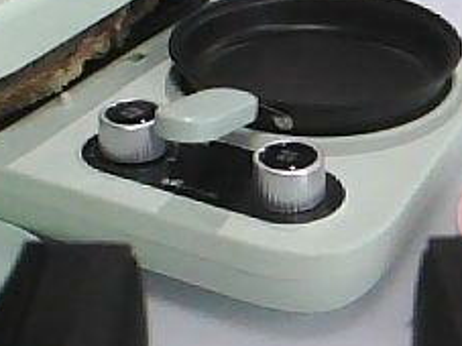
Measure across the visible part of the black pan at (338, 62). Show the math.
Actual span ~ 15.4 cm
Edges: (174, 62), (456, 62)
Span in pixels = 456 - 174 = 282 px
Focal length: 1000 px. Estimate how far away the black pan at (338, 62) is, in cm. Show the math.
Distance from the camera = focal length * actual span / span in pixels = 1000 * 15.4 / 282 = 54.6 cm
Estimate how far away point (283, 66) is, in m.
0.58
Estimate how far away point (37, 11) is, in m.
0.50
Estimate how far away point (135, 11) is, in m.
0.63
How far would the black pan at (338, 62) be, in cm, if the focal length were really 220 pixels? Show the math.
Distance from the camera = focal length * actual span / span in pixels = 220 * 15.4 / 282 = 12.0 cm
